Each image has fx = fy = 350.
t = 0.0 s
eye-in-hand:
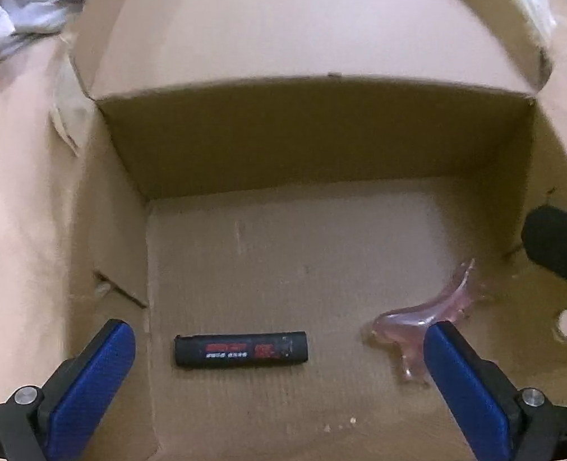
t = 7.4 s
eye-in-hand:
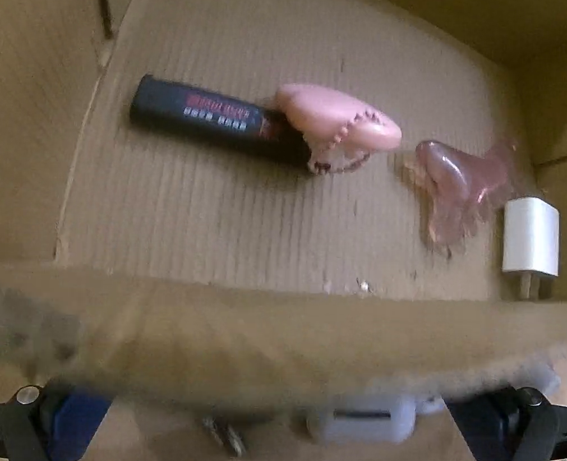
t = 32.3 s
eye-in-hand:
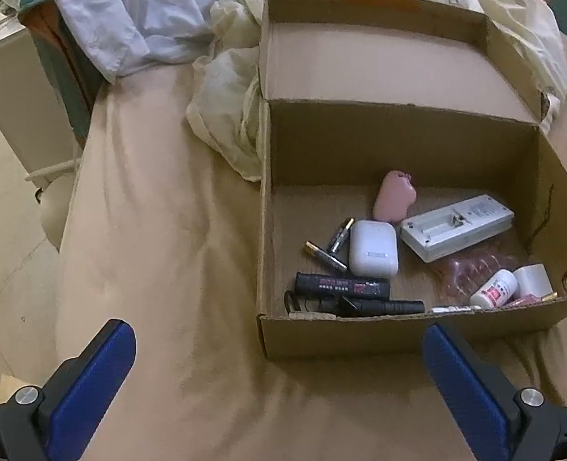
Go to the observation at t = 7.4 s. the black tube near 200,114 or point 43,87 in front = point 43,87
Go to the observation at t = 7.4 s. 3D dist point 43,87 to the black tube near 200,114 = 6 cm
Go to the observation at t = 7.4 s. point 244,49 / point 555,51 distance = 22 cm
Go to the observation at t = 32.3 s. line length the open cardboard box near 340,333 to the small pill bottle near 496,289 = 16 cm
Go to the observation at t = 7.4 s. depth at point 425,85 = 17 cm
